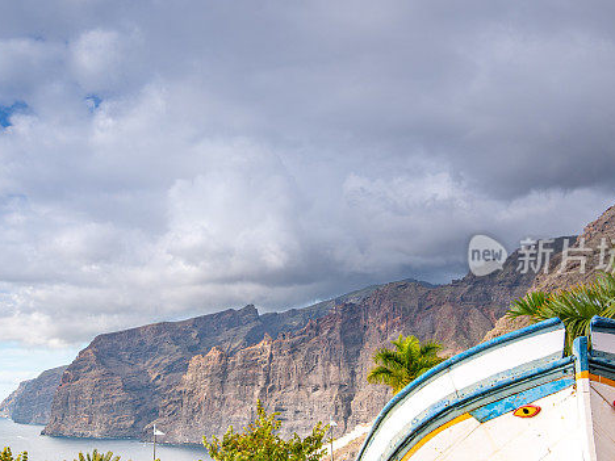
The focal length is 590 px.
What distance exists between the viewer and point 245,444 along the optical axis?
13610 mm

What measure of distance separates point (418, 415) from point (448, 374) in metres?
0.58

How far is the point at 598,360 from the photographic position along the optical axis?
5947 mm

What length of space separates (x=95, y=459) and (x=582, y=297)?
63.9 feet

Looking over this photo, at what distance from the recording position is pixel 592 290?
14439 mm

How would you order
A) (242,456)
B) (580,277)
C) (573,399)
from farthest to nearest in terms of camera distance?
1. (580,277)
2. (242,456)
3. (573,399)

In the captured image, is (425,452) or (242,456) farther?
(242,456)

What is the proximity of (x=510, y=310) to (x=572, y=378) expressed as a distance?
1052 cm

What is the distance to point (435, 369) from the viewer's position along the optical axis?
654cm

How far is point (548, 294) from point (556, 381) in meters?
9.99

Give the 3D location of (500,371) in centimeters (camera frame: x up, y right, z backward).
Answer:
(-141, 188, -611)

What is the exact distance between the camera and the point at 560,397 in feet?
19.5

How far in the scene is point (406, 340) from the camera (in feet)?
81.5

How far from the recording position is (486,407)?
6.12 m

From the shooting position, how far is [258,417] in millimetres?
14915

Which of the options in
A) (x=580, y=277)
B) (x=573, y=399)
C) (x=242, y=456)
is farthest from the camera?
(x=580, y=277)

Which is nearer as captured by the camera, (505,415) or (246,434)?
(505,415)

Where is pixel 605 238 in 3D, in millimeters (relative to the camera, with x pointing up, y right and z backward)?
(-1248, 38954, -84121)

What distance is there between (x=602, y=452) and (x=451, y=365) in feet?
5.02

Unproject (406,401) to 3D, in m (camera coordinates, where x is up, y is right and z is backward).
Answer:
(-1.97, 1.11, -6.90)

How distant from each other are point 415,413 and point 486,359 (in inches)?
40.2

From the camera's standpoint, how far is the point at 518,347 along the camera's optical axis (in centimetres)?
614
